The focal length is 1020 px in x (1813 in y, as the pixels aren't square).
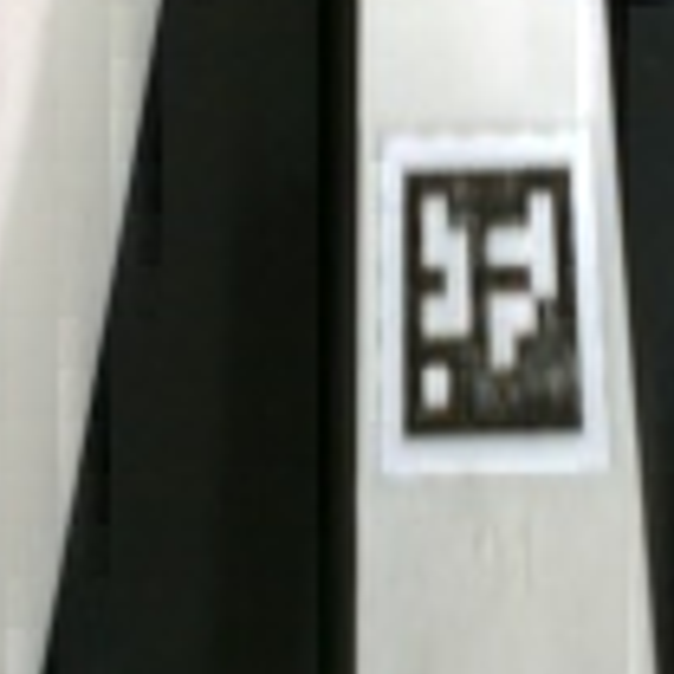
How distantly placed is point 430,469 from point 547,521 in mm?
13

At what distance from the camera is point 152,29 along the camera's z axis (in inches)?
6.48

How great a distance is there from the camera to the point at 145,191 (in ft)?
0.521

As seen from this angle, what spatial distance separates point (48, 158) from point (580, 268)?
67mm

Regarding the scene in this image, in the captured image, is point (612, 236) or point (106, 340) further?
point (106, 340)

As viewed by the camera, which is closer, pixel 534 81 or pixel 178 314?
pixel 534 81

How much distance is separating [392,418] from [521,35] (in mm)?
33

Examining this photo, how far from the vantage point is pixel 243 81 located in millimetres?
162

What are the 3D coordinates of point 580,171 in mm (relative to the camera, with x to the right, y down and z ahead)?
(28, -11, 118)

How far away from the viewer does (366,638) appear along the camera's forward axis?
0.106 meters

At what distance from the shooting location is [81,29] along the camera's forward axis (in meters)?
0.140

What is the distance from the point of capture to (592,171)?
0.386ft

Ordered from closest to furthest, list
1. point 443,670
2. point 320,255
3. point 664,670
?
point 443,670 < point 664,670 < point 320,255

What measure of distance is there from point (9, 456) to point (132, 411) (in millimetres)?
24

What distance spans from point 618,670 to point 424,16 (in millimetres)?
51

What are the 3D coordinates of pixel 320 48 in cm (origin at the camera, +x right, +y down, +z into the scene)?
(-0.3, -2.6, 16.3)

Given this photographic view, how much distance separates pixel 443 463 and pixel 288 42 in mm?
66

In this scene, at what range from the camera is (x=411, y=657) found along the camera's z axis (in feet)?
0.345

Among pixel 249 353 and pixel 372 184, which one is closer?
pixel 372 184

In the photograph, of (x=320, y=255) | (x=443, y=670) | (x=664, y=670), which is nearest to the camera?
(x=443, y=670)

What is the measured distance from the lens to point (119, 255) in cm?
15.6

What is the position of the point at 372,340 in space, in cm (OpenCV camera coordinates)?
(0.4, 0.0, 11.5)

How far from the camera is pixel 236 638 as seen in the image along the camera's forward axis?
0.458 ft
